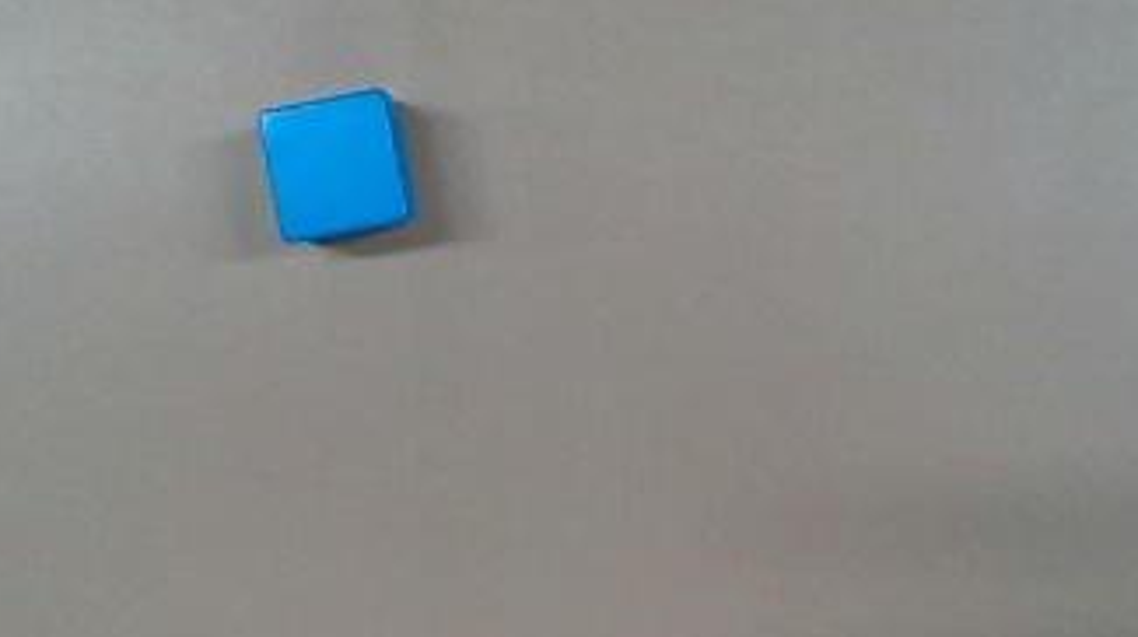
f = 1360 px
the blue block located at (x=337, y=159), width
(Unit: millimeters)
=> 49 millimetres
Where along the depth axis is the blue block located at (x=337, y=159), counting from the camera? (Unit: millimeters)
=> 502 millimetres
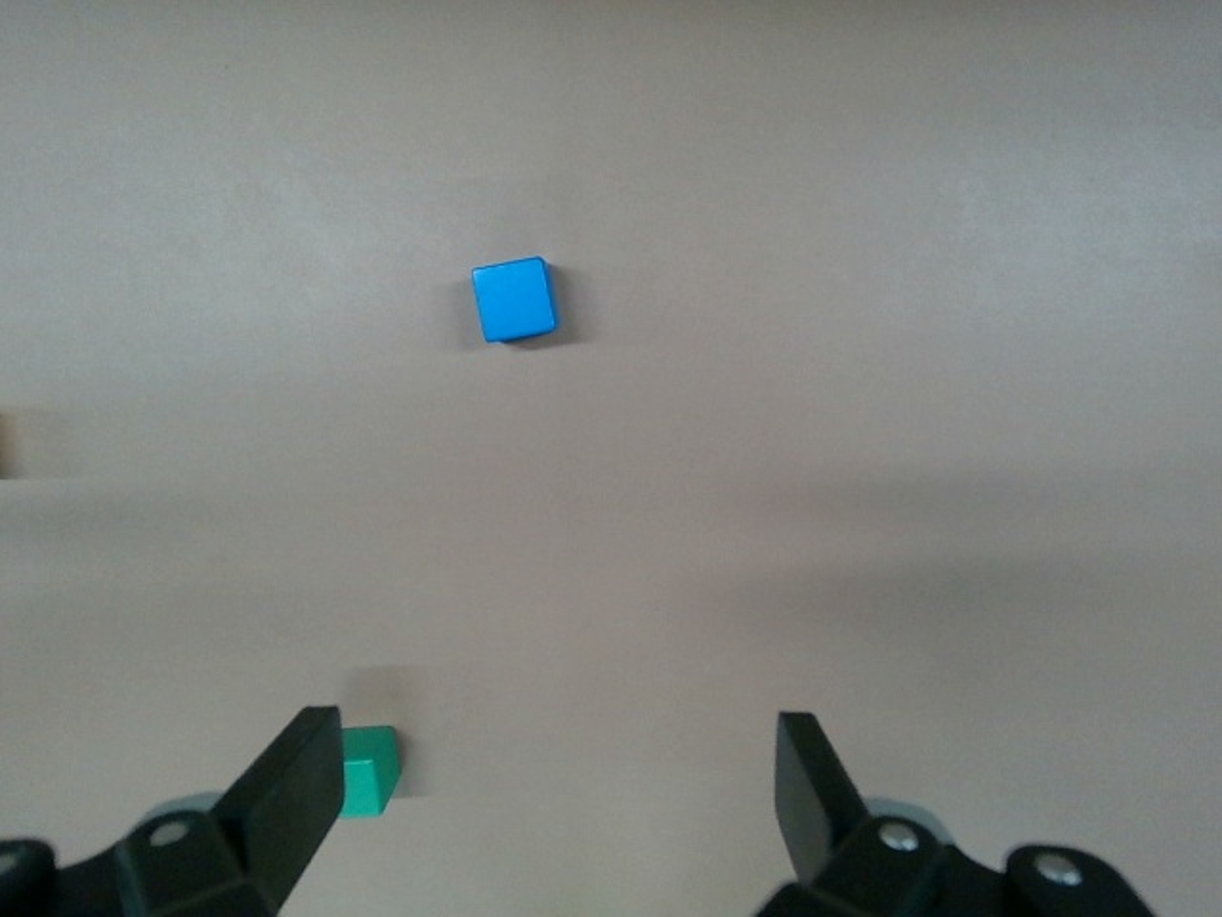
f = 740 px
Where along the depth axis is the blue block located at (x=516, y=304), counting from the camera? (Unit: millimeters)
=> 496 millimetres
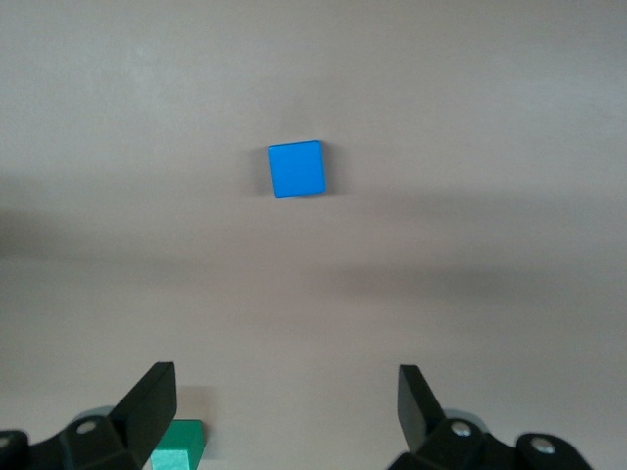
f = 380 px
Where along the depth axis is the green cube located at (x=179, y=449), counting from the camera? (Unit: millimeters)
=> 454 millimetres
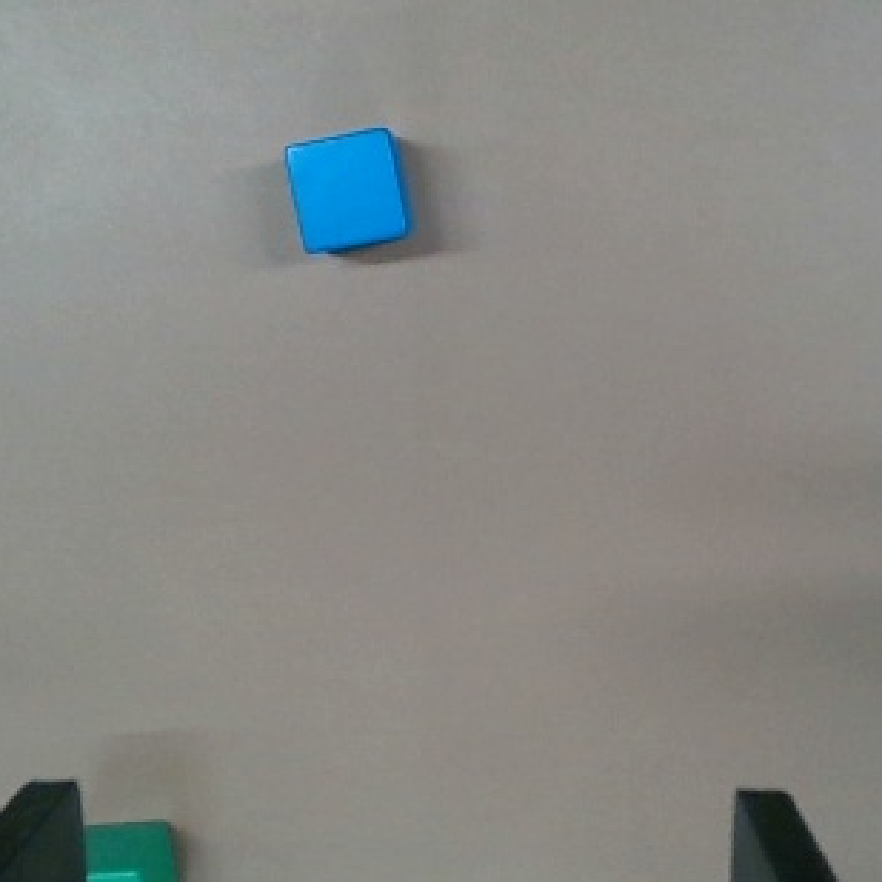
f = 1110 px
Where along the depth axis is the blue block located at (x=349, y=189), counting from the camera? (Unit: millimeters)
=> 503 millimetres
